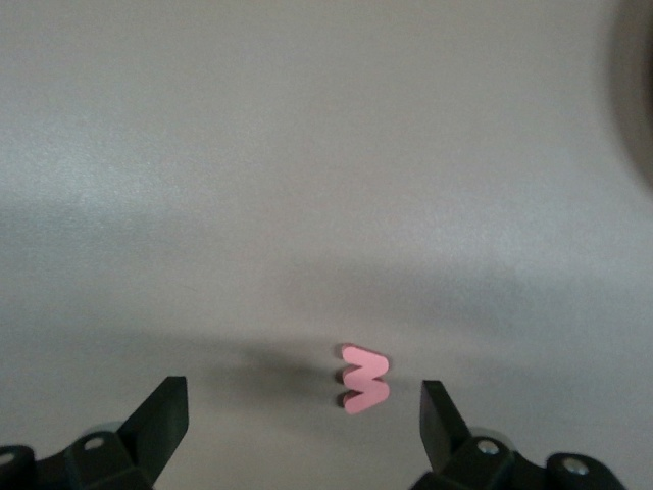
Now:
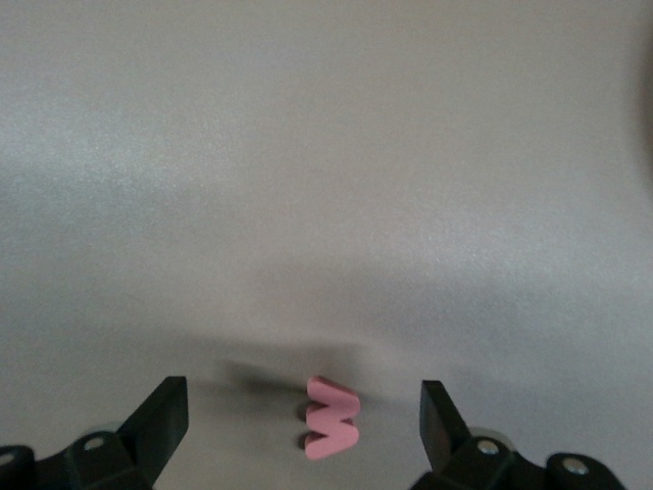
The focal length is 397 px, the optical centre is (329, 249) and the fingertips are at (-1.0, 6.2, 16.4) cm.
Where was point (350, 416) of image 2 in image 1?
[380, 374]
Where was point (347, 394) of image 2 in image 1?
[377, 356]
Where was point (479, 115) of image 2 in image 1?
[469, 108]
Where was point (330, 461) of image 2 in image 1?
[367, 414]
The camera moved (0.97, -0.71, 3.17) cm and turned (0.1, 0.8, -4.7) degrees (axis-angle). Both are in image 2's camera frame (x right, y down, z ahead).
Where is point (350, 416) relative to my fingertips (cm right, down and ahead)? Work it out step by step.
Same point in image 1: (380, 374)
Lens distortion: small
With the camera's turn undone = (380, 374) rotated by (-0.1, -0.8, 4.7) degrees = (364, 378)
Parallax in y = 378 - 416 = -38 px
Pixels from centre = 378 - 249 = 129 px
Depth = (focal length × move down - pixels from centre × move ahead) / parallax = (397 × (-0.71) - 129 × 3.17) / (-38) = (-281.87 - 408.93) / (-38) = -690.8 / (-38) = 18.2 cm
Right of the camera = (x - centre x) × depth / focal length = (350 - 329) × 18.2 / 397 = 1.0 cm
Down from the camera = (y - centre y) × depth / focal length = (416 - 249) × 18.2 / 397 = 7.7 cm
From the fingertips = (right, down, depth) - fingertips = (1.0, 7.7, 18.2) - (-1.0, 6.2, 16.4) = (2.0, 1.5, 1.8) cm
Is that point where the fingertips would close? no
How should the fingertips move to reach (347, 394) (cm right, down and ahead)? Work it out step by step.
Same point in image 1: (377, 356)
Lens distortion: small
With the camera's turn undone = (377, 356) rotated by (-0.1, -0.8, 4.7) degrees = (362, 360)
Parallax in y = 360 - 394 = -34 px
Pixels from centre = 360 - 249 = 111 px
Depth = (focal length × move down - pixels from centre × move ahead) / parallax = (397 × (-0.71) - 111 × 3.17) / (-34) = (-281.87 - 351.87) / (-34) = -633.74 / (-34) = 18.6 cm
Right of the camera = (x - centre x) × depth / focal length = (347 - 329) × 18.6 / 397 = 0.8 cm
Down from the camera = (y - centre y) × depth / focal length = (394 - 249) × 18.6 / 397 = 6.8 cm
From the fingertips = (right, down, depth) - fingertips = (0.8, 6.8, 18.6) - (-1.0, 6.2, 16.4) = (1.8, 0.6, 2.2) cm
Is that point where the fingertips would close? no
